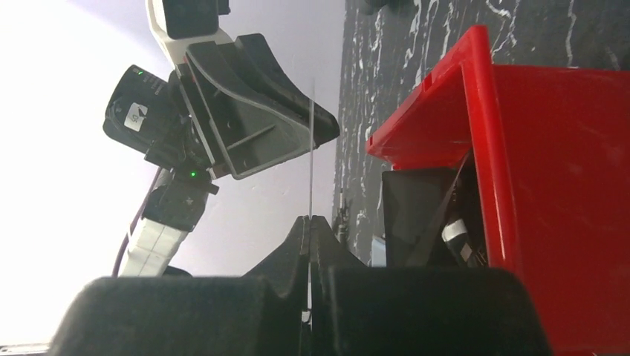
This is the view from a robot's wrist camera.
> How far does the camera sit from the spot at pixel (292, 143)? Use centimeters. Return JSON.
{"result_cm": 19.8}
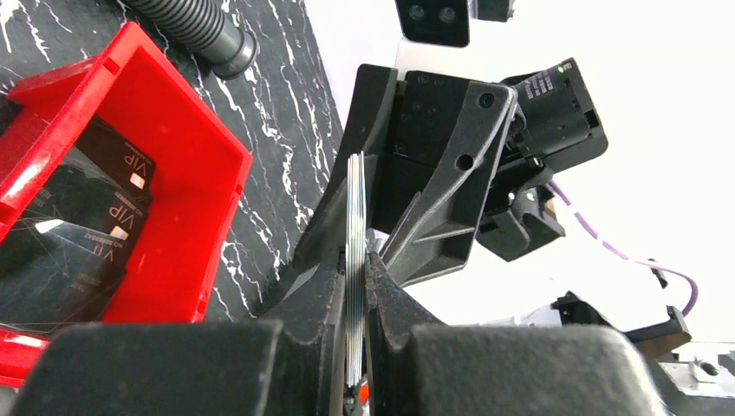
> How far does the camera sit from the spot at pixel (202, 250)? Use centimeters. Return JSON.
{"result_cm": 24.6}
